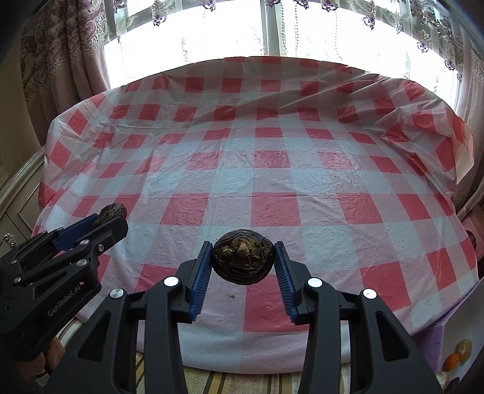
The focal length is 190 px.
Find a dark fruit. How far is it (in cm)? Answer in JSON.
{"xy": [242, 259], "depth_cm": 10.2}
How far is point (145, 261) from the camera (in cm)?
17.9
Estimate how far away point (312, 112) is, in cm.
44.0
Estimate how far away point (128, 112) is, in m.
0.436
